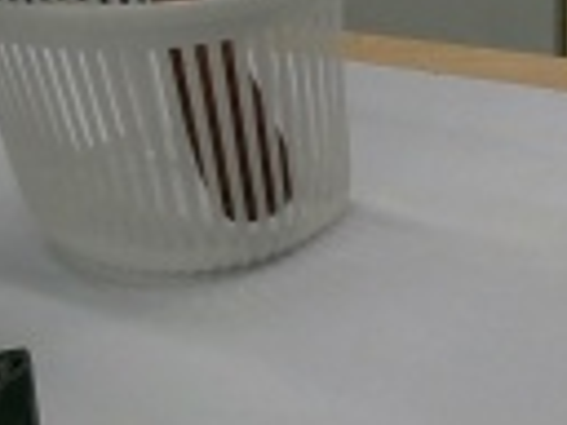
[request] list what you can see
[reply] A whitish slotted basket with something dark reddish-brown inside, a white surface with a tan edge, and a black object at the lower left edge.
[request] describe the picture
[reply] A blurry close-up of a whitish slotted plastic basket on a white surface, with a dark brownish item showing through its slits and a bit of something black in the lower left corner.
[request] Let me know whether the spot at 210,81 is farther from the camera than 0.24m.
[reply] yes
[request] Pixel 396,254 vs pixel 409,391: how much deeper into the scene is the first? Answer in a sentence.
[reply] From the viewpoint, pixel 396,254 is farther than pixel 409,391 by approximately 0.069m.
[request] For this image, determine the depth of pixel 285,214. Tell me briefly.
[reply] Pixel 285,214 is at a depth of 0.333m.
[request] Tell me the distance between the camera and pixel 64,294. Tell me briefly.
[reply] Pixel 64,294 sits 0.338m from the camera.
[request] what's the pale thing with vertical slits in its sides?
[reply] It looks like a plastic basket or bin.
